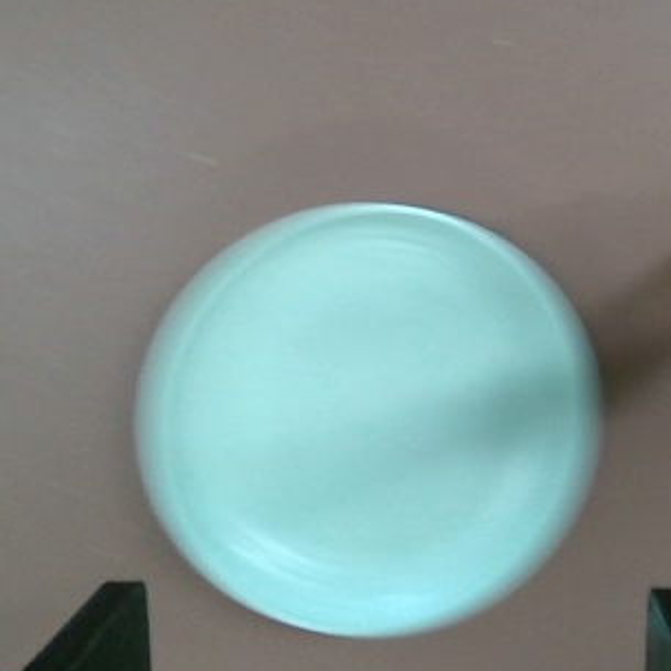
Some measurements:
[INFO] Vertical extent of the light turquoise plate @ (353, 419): 24 millimeters
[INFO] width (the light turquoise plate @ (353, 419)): 217 millimeters
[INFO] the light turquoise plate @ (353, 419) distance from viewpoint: 399 millimeters
